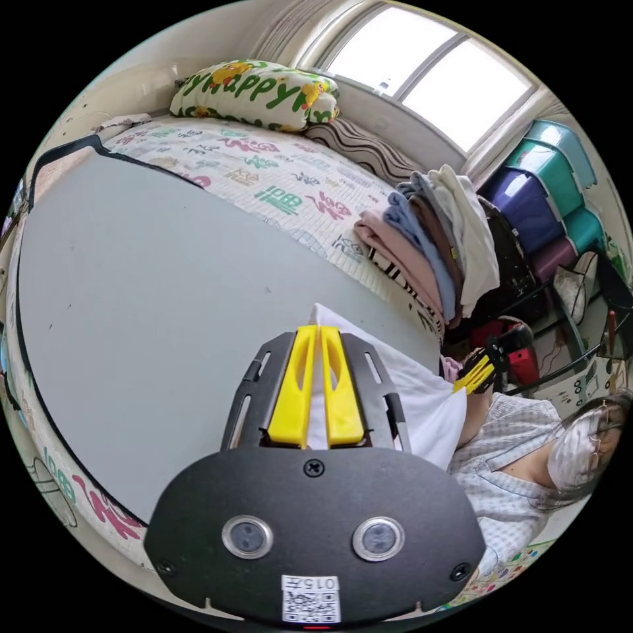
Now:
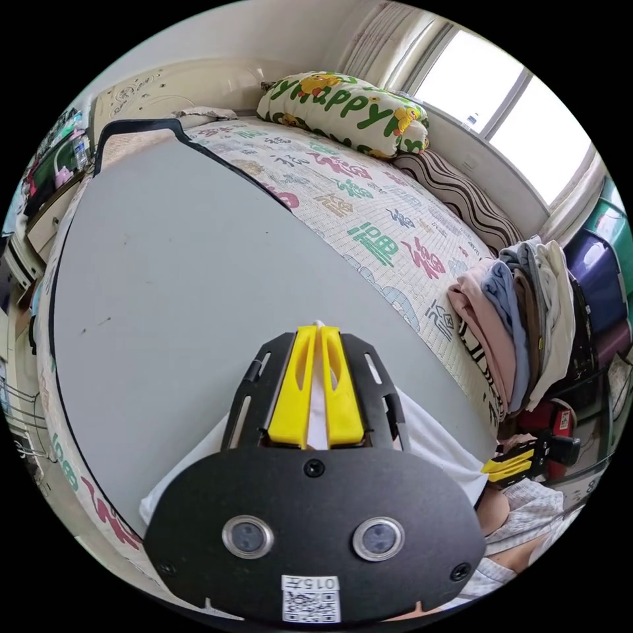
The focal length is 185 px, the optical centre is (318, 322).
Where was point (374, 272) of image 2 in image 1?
[279, 220]
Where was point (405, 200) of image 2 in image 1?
[313, 164]
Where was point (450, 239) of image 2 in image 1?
[358, 190]
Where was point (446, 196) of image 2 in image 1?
[358, 156]
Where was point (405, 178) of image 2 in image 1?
[316, 146]
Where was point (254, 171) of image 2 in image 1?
[170, 164]
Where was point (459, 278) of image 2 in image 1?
[360, 214]
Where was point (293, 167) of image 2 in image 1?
[205, 154]
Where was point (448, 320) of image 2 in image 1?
[357, 248]
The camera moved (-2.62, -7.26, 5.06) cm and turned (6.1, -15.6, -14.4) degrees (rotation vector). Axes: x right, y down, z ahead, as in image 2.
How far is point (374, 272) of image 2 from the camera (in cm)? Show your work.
In image 1: (279, 220)
Lens distortion: too large to triangulate
Depth by eye ≈ 26.2 cm
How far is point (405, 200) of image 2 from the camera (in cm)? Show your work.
In image 1: (313, 164)
Lens distortion: too large to triangulate
Depth by eye ≈ 46.6 cm
